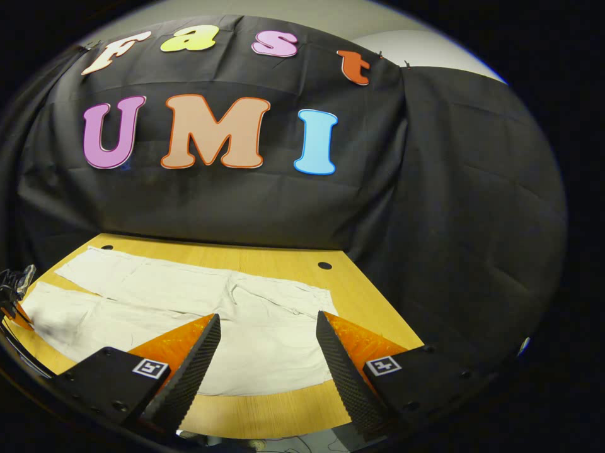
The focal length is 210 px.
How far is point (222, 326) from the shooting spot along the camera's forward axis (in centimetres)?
35.1

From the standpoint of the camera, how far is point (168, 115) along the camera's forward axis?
47.8cm

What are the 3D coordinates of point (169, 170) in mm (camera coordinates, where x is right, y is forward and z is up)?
(-444, 559, 225)

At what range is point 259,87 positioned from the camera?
0.563 metres

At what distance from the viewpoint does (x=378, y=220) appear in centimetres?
92.3

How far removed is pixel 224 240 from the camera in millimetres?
723

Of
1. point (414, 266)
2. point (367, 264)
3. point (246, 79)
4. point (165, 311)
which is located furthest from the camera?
point (367, 264)

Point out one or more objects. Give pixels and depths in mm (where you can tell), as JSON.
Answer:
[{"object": "trousers", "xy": [191, 308], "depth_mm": 374}, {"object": "table", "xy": [267, 411]}]

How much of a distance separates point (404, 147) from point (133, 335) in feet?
4.201

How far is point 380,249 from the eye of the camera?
38.48 inches

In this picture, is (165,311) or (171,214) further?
(171,214)

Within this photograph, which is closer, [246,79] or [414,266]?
[246,79]

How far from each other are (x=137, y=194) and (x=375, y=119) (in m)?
1.058

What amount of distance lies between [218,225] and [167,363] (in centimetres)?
67.6

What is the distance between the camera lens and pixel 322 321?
0.148m

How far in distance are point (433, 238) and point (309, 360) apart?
29.64 inches

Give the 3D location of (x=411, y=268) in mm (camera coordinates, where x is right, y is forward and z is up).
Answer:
(520, 834, -216)

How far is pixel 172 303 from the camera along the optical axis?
0.367 m
